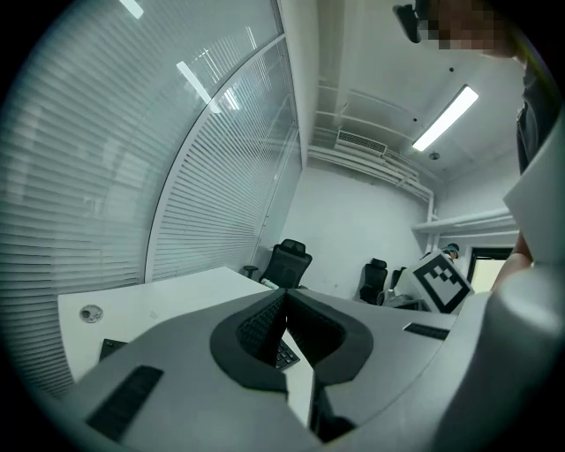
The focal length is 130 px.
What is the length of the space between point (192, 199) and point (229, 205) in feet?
0.907

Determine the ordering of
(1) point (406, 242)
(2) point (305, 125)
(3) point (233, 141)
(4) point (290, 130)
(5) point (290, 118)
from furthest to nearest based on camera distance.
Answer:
1. (1) point (406, 242)
2. (2) point (305, 125)
3. (4) point (290, 130)
4. (5) point (290, 118)
5. (3) point (233, 141)

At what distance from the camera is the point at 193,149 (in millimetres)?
412

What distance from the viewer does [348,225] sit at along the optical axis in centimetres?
239.9

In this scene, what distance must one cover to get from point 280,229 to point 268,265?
32.99 inches

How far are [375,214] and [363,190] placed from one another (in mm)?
554

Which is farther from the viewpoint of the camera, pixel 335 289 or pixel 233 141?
pixel 335 289

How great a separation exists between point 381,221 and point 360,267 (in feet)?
3.303

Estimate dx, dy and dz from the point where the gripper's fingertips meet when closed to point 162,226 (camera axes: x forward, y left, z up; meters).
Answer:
(0.278, 0.443, 0.051)

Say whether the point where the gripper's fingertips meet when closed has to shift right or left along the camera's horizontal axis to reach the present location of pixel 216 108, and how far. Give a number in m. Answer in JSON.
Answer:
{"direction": "left", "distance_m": 0.281}

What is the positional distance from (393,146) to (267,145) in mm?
2659

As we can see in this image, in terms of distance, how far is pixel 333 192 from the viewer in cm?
249.2

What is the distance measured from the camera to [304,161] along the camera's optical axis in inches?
90.17

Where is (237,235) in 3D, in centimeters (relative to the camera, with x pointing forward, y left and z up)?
(96.8, 33.7, -7.2)

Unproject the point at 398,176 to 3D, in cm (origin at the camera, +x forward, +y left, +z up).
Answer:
(189.0, -210.4, 90.4)

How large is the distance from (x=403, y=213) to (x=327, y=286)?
7.220ft

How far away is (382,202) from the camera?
7.611 feet

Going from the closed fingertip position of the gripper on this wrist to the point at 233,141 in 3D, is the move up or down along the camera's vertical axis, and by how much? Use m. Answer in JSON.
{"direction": "up", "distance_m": 0.491}

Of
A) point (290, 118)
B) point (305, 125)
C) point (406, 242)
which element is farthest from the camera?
point (406, 242)

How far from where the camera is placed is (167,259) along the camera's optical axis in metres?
0.435

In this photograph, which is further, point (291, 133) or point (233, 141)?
point (291, 133)

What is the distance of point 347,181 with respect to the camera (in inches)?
97.41

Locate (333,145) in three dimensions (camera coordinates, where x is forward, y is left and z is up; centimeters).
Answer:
(227.9, -98.3, 157.5)

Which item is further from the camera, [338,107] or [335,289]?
[335,289]

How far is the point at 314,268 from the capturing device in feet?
7.978

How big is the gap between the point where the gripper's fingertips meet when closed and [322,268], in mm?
2540

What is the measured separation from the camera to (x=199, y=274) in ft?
1.805
